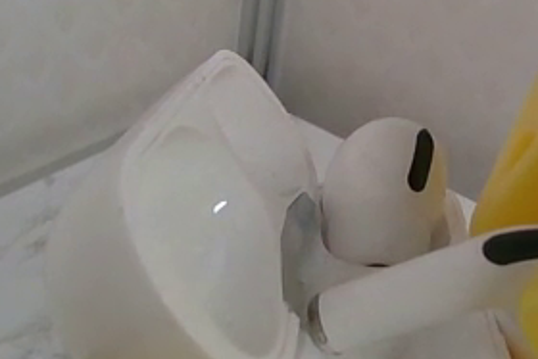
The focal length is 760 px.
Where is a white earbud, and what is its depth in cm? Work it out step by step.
Pixel: (387, 181)
Edge pixels: (321, 191), (444, 191)
Size in pixels = 444 - 321 = 123 px
Real size ~ 1.5 cm
Depth = focal length * real size / size in pixels = 760 * 1.5 / 123 = 9.3 cm
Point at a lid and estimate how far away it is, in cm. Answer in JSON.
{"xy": [206, 225], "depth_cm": 6.4}
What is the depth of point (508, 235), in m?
0.07
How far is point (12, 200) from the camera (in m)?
0.60
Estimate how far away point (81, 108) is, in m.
0.69
